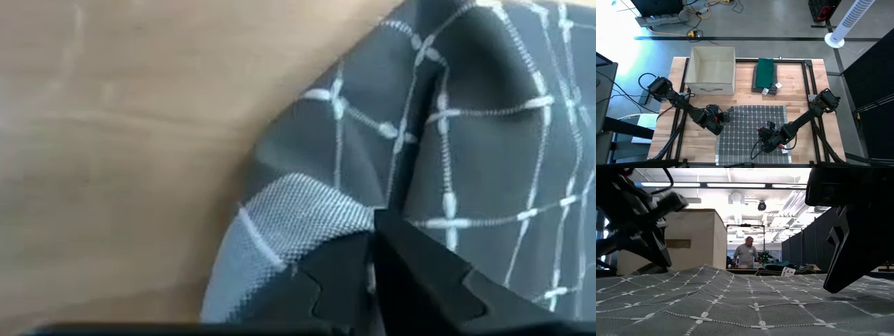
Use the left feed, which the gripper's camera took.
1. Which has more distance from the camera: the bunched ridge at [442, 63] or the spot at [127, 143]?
The bunched ridge at [442, 63]
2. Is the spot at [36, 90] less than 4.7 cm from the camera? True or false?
False
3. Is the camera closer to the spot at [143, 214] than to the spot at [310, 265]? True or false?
False
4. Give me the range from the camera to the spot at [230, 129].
12.3 cm
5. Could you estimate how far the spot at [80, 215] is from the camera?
10.8 cm
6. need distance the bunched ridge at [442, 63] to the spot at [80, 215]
11.1 cm
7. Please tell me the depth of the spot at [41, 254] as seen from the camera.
10.5 cm
